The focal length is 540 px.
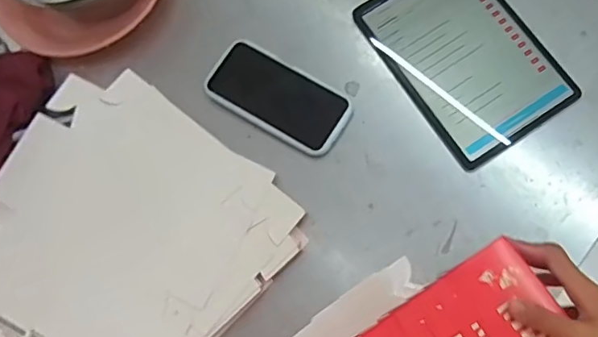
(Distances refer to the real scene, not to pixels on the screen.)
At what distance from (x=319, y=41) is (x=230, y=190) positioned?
0.722 ft

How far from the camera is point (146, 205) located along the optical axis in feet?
2.116

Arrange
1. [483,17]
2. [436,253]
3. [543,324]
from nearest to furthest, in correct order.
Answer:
[543,324] < [436,253] < [483,17]

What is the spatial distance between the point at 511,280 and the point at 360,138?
25.3cm

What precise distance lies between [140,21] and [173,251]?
0.988 ft

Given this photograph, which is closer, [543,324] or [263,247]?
[543,324]

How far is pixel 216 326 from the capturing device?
1.935ft

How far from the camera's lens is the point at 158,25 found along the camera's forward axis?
744 mm

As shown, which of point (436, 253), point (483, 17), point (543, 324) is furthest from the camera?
point (483, 17)

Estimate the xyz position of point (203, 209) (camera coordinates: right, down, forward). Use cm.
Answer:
(-10.1, 4.5, 62.8)

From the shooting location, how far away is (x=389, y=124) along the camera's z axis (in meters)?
0.622

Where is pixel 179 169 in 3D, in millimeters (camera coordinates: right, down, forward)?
(-129, 2, 646)

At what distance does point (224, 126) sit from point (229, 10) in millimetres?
167

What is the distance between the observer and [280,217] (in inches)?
23.90

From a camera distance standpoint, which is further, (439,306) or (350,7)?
(350,7)

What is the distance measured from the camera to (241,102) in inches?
26.13

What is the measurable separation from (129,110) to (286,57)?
19.3 cm

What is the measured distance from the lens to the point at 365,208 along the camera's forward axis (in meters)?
0.611

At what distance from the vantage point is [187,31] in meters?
0.738

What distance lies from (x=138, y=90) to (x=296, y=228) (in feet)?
0.812

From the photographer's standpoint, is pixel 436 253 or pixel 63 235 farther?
pixel 63 235

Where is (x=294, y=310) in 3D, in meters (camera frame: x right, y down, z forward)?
(-0.002, 0.155, 0.596)

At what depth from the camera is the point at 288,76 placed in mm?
660
